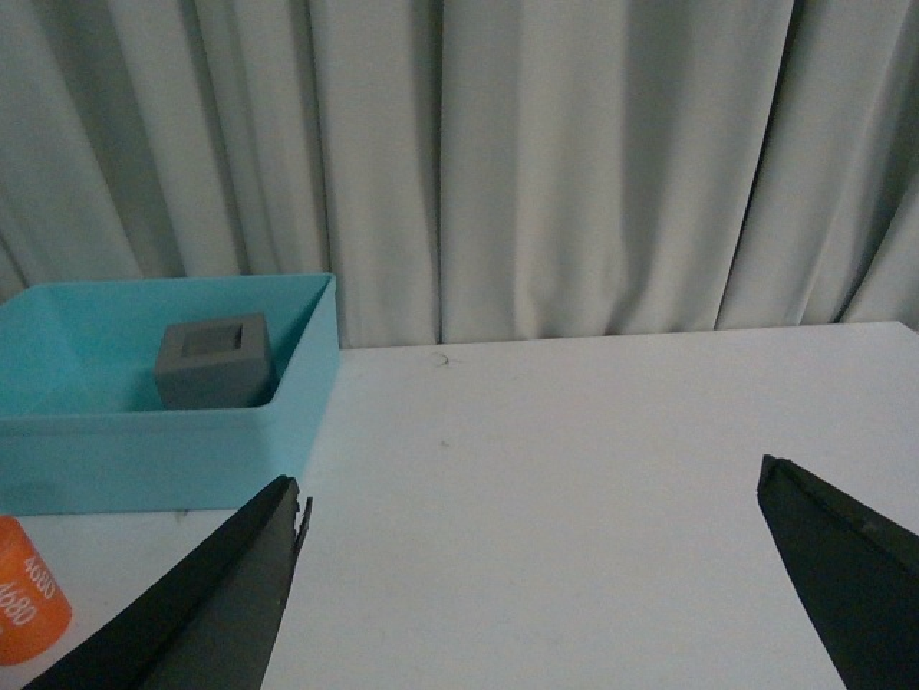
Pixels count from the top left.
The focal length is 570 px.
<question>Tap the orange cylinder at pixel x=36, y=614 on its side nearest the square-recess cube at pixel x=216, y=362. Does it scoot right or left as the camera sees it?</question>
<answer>left</answer>
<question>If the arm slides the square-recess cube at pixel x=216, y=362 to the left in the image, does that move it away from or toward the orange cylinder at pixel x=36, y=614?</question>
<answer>toward</answer>
